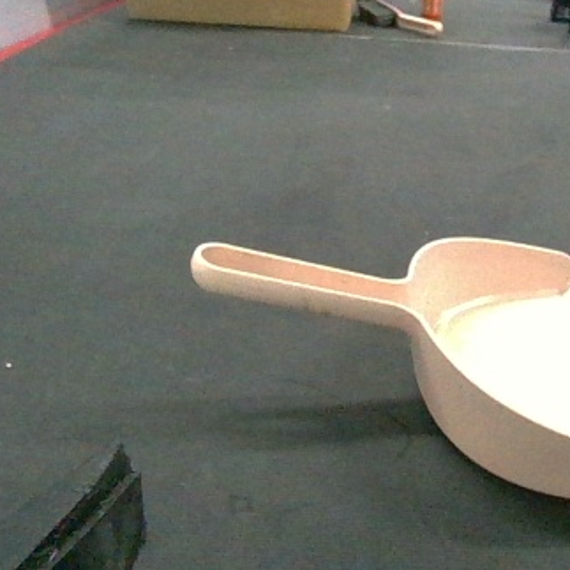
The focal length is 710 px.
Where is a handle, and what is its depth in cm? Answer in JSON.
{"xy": [228, 269], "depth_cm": 36.3}
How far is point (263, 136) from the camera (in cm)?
86.1
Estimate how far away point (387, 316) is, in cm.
38.8
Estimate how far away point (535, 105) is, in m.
1.05
